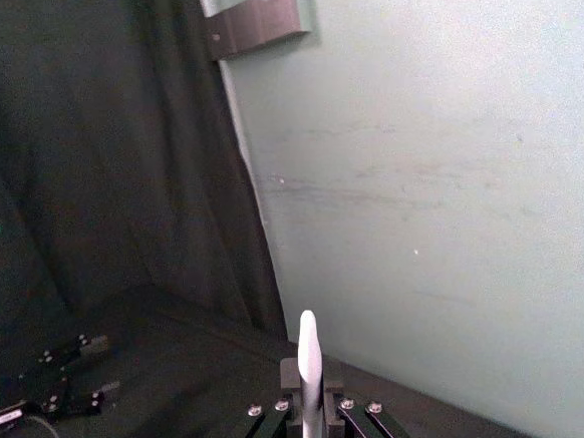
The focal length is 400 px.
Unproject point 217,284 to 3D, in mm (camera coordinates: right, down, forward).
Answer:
(-194, 170, 1022)

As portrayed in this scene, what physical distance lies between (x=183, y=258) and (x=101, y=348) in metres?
0.452

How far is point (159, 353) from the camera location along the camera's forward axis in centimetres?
66.2

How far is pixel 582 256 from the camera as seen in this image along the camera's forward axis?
0.581 metres

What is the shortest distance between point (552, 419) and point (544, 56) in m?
0.627

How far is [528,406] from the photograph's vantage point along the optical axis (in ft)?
2.432

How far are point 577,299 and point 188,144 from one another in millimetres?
787

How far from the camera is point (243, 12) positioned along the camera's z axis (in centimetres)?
76.2

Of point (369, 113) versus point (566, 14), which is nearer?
point (566, 14)

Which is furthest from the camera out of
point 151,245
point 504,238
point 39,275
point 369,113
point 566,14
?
point 151,245

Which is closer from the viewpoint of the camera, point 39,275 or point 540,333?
point 540,333

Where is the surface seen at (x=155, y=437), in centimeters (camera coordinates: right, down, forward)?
(-18.4, 29.3, 51.9)

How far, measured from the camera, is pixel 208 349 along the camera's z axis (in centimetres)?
64.9

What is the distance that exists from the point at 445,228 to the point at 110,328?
65.6 cm

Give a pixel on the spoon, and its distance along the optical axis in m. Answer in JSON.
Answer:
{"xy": [306, 357], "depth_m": 0.145}

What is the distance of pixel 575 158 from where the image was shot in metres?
0.539

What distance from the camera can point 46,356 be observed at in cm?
46.8

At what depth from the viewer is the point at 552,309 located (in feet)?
2.099
